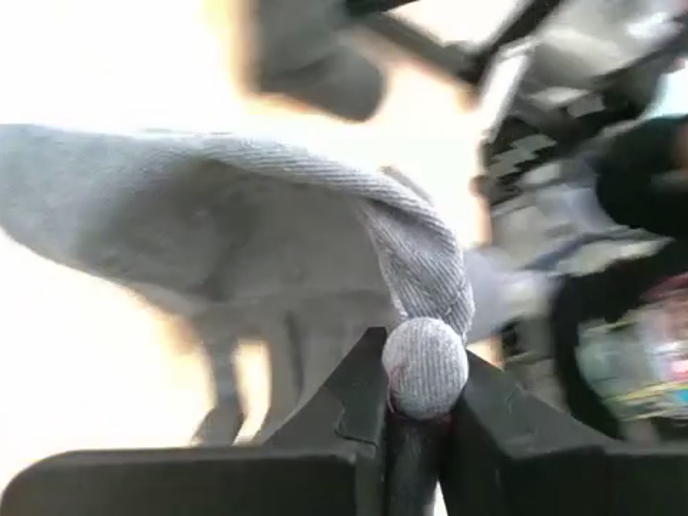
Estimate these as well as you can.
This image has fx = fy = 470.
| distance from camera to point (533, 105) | 81.8 cm |
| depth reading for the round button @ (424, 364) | 7.8 cm |
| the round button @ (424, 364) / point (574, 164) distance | 91.2 cm |
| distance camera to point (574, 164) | 86.3 cm |
